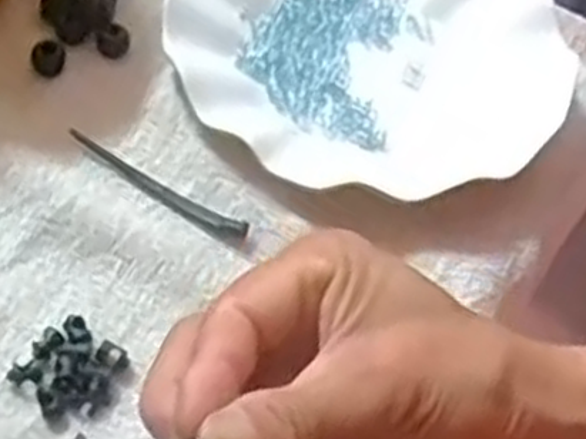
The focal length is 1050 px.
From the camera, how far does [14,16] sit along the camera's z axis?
1.629 feet

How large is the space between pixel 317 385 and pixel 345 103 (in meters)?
0.217

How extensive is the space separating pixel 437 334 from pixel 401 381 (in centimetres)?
2.3

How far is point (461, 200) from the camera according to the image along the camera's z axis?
44.8cm

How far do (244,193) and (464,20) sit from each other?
0.154 meters

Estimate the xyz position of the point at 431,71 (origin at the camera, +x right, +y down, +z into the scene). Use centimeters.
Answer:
(6.4, -6.9, 50.7)

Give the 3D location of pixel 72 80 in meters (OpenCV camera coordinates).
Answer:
(-0.102, -0.064, 0.482)

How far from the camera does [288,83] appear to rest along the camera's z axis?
490mm

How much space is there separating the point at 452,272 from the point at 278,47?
138mm

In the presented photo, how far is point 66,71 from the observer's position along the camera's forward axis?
1.584 feet

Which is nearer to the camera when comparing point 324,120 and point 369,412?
point 369,412

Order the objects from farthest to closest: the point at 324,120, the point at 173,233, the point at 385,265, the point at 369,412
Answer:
1. the point at 324,120
2. the point at 173,233
3. the point at 385,265
4. the point at 369,412

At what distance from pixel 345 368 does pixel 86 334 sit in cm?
13.4

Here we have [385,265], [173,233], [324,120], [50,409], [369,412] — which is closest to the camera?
[369,412]

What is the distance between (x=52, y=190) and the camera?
43.0 cm

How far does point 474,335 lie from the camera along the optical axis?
315mm

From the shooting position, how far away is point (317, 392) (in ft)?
0.949

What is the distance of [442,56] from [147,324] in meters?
0.203

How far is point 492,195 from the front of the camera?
44.9cm

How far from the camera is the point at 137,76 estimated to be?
492mm

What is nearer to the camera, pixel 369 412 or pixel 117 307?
pixel 369 412

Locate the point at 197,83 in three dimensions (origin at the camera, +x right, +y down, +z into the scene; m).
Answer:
(-0.042, -0.060, 0.465)

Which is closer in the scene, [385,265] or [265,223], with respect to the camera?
[385,265]
